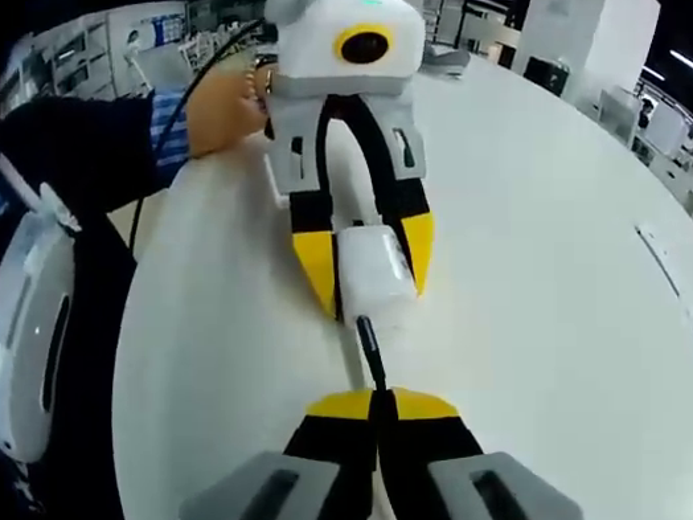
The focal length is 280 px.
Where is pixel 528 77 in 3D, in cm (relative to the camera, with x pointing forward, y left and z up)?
(188.9, -172.7, 186.7)

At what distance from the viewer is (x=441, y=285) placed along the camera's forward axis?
6.70 inches

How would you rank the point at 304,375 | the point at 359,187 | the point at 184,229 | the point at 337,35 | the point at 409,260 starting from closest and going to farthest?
the point at 337,35
the point at 304,375
the point at 409,260
the point at 184,229
the point at 359,187

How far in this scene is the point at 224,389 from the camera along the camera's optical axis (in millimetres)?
126

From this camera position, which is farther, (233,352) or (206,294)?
(206,294)

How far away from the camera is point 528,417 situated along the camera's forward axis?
112mm

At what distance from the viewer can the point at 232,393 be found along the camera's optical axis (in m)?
0.12

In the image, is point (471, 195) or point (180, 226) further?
point (471, 195)

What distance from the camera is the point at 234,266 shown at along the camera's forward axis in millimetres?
177

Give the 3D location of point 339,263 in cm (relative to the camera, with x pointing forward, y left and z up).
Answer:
(14.6, 0.4, -0.2)

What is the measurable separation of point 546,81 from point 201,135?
2.87 m

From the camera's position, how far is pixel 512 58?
2344 mm

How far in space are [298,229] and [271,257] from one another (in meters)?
0.05

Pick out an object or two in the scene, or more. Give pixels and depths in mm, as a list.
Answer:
- plug (369, 343): 130 mm
- round white table (565, 290): 167 mm
- adapter (377, 270): 138 mm

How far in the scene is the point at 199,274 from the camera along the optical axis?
0.17m

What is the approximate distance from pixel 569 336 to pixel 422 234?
129 mm

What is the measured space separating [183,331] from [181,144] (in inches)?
8.37

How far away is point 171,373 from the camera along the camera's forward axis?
128 mm
